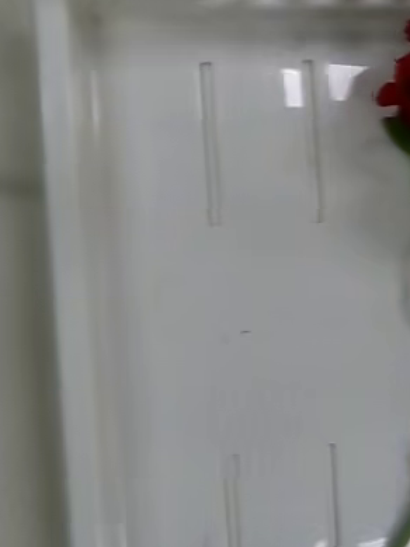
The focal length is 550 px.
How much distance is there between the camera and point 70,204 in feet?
0.696

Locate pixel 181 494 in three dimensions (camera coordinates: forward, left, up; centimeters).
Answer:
(24.3, 1.0, -10.0)

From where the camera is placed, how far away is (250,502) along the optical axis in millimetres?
247

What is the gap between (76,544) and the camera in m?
0.208

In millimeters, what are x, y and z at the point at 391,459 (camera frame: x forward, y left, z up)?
(256, -87, -87)

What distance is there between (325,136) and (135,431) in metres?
0.158

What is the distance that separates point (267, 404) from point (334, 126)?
0.426 ft

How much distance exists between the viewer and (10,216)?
246 millimetres

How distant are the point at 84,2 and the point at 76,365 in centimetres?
15.5

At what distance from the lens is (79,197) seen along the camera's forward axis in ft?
0.705

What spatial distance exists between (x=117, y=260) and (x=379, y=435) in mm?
145

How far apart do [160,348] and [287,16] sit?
16.0 cm

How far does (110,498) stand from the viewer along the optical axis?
23.9 centimetres

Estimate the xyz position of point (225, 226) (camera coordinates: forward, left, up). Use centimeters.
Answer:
(24.8, -0.9, 2.1)

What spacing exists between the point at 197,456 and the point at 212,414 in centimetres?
2.0

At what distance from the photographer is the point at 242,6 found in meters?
0.251

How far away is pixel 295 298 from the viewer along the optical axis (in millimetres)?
252

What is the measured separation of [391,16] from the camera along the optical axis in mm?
260
